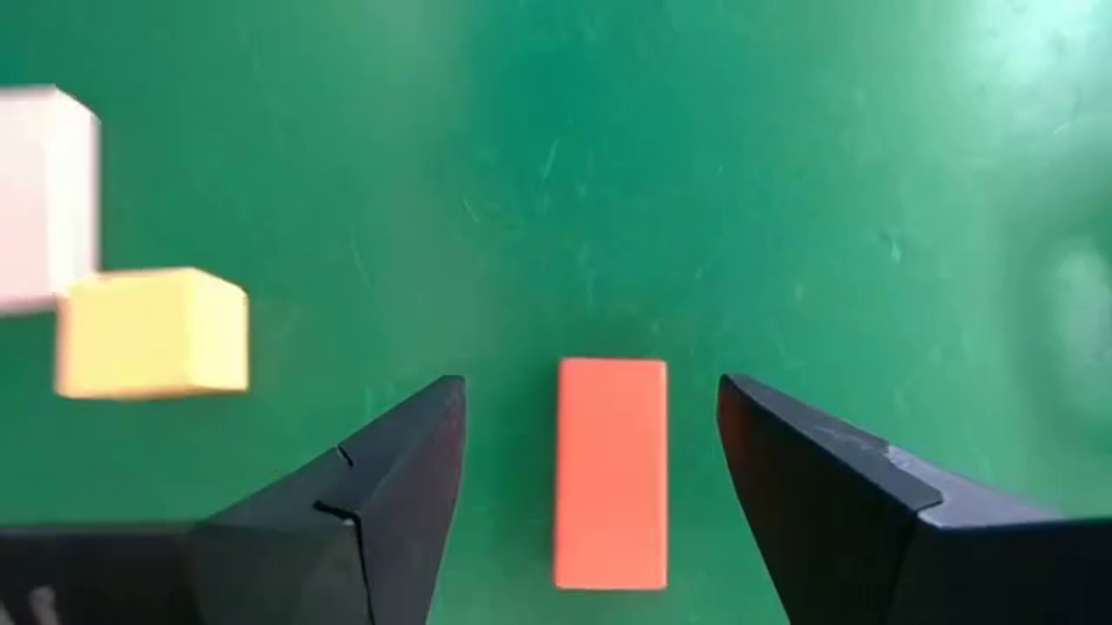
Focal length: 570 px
If the photo is trimmed a little at a time from the bottom, which of the pale block seen at (42, 197) or the red block seen at (612, 469) gets cut off first?
=> the red block
A tight bounding box around the red block seen at (612, 469) must grow to also include the pale block seen at (42, 197). Which side edge has to be pushed outward, the left or right one?
=> left
Approaching the pale block seen at (42, 197) to sweep it apart from the red block seen at (612, 469): come at it from the left or right, in camera terms?
=> right
With scissors working down from the picture's top, which of the pale block seen at (42, 197) or the red block seen at (612, 469) do they reach first?
=> the pale block
